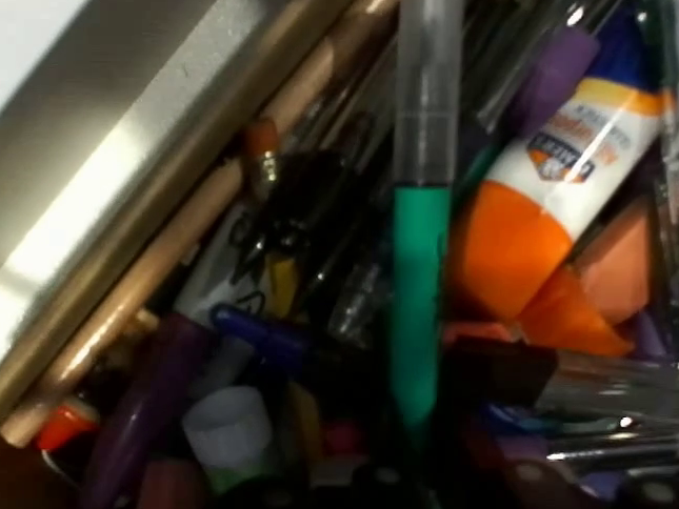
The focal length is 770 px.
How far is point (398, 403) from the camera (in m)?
0.156
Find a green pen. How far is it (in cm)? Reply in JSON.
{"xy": [411, 348], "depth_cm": 15.3}
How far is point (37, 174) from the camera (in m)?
0.181
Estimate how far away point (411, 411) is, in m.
0.155
